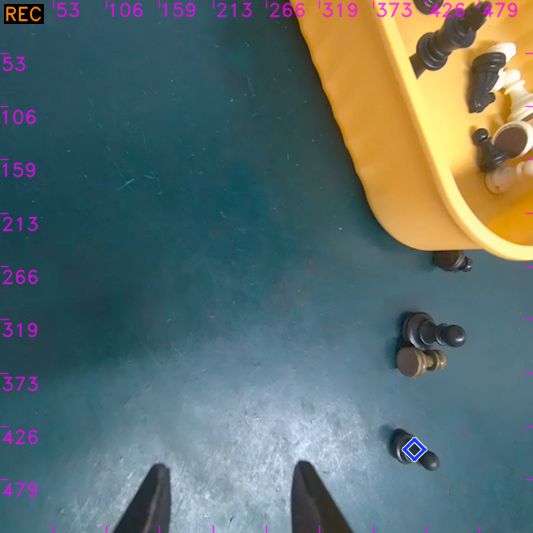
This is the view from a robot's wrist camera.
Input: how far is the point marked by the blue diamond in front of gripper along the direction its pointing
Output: 80 millimetres
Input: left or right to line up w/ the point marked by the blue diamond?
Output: right
